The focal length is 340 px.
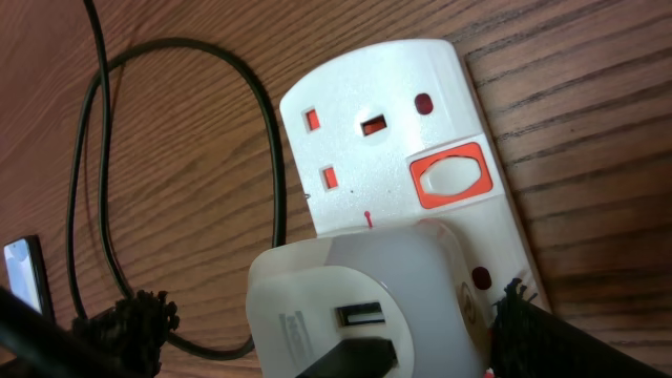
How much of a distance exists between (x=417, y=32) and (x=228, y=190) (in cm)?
12.3

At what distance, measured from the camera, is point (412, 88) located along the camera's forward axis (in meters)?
0.105

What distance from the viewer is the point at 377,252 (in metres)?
0.083

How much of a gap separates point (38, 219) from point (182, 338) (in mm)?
227

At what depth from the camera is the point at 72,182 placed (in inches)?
10.65

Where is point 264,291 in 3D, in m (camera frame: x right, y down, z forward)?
(-0.020, 0.030, 0.098)

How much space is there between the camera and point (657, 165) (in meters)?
0.096

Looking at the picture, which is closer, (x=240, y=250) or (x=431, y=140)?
(x=431, y=140)

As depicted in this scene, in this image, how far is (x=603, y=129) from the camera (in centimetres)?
10.1

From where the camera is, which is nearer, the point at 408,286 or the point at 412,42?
the point at 408,286

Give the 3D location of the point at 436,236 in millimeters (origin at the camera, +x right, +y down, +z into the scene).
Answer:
(25, 12, 84)

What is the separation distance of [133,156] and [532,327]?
245 mm

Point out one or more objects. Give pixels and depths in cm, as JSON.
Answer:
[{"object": "white adapter", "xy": [357, 305], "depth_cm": 8.3}, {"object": "red-rimmed switch", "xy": [452, 180], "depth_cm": 10.3}]

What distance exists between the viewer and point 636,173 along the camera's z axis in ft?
0.322

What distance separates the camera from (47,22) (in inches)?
11.06

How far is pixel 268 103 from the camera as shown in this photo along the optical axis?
0.544 feet

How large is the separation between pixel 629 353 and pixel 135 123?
0.272 metres

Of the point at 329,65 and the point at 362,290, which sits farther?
the point at 329,65
